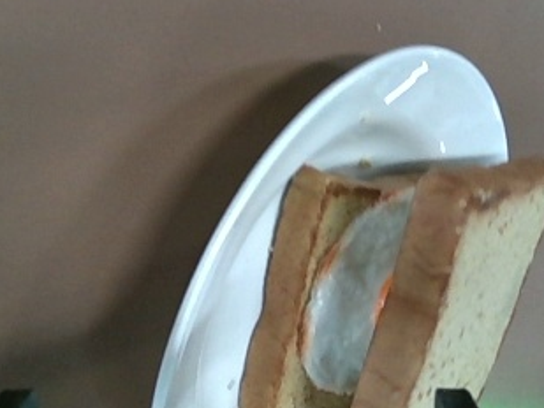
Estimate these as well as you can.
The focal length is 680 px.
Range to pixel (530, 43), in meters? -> 0.384
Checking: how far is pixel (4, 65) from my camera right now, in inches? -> 6.2
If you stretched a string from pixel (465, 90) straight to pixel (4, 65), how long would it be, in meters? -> 0.178
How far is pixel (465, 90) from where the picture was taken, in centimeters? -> 26.8
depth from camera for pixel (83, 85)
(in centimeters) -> 17.6
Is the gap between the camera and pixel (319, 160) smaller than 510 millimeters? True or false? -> True
